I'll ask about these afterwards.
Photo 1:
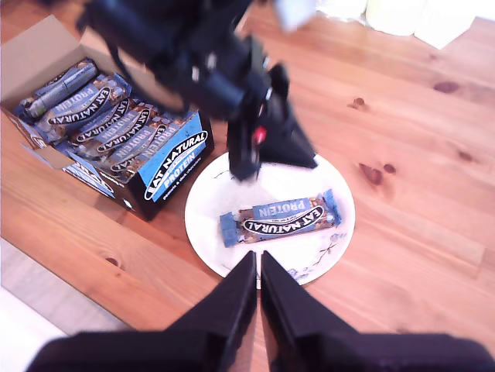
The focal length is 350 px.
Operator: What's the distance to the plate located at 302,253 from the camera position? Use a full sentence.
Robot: The camera sees the plate located at 302,253 at a depth of 39.7 centimeters.
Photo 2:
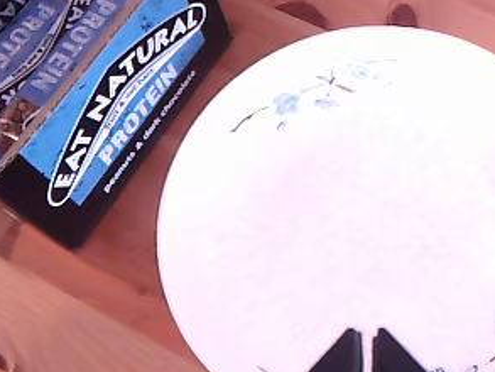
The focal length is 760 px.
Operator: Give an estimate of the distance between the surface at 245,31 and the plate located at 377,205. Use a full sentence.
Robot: As the crow flies, the surface at 245,31 to the plate located at 377,205 is 13.0 centimeters.
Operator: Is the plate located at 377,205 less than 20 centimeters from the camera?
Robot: No.
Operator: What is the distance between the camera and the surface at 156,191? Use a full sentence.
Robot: The range from the camera to the surface at 156,191 is 39.8 centimeters.
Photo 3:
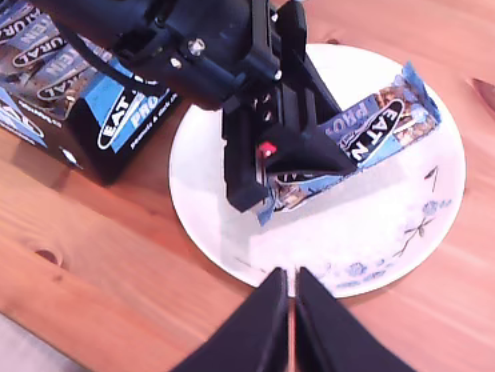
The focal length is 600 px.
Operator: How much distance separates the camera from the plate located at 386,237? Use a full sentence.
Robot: The plate located at 386,237 sits 38.9 centimeters from the camera.
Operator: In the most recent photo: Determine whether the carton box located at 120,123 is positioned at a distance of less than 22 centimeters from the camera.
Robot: No.
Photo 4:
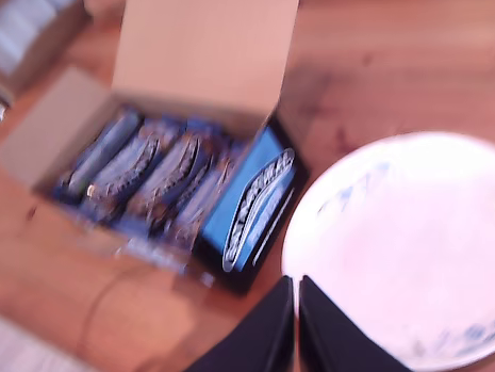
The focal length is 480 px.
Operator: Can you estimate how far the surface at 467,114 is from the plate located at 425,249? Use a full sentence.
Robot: The segment joining the plate located at 425,249 and the surface at 467,114 has a length of 14.6 centimeters.
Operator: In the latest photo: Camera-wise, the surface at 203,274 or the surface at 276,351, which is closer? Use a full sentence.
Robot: Comparing the surface at 203,274 with the surface at 276,351, the nearer to the camera is the surface at 276,351.
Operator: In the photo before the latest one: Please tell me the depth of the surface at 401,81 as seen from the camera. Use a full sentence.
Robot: From the lens, the surface at 401,81 is about 34.3 centimeters away.
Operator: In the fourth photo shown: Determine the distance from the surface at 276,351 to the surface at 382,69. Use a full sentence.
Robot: The distance of the surface at 276,351 from the surface at 382,69 is about 46.7 centimeters.
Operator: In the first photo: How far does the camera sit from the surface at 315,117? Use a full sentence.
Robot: The distance from the camera to the surface at 315,117 is 52.6 centimeters.
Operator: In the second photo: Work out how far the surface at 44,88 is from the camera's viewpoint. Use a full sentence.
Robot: From the lens, the surface at 44,88 is about 38.0 centimeters away.
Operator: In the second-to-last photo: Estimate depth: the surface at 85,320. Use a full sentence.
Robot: The estimated depth of the surface at 85,320 from the camera is 39.7 centimeters.
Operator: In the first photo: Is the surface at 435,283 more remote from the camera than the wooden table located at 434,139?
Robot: No.
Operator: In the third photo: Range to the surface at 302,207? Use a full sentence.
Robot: Judging by eye, the surface at 302,207 is 41.0 centimeters from the camera.
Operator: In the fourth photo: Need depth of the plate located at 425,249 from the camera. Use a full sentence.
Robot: The plate located at 425,249 sits 35.7 centimeters from the camera.
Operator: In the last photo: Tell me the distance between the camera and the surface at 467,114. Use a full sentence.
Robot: Along the camera's viewing axis, the surface at 467,114 is 42.4 centimeters out.
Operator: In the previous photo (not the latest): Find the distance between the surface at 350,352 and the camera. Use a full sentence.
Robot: Measured from the camera, the surface at 350,352 is 9.2 centimeters away.
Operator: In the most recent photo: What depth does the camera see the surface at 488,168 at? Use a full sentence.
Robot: Seen from the camera, the surface at 488,168 lies at a depth of 35.1 centimeters.
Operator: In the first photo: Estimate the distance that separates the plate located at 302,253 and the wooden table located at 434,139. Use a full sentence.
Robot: Between the plate located at 302,253 and the wooden table located at 434,139, the distance is 26.2 centimeters.
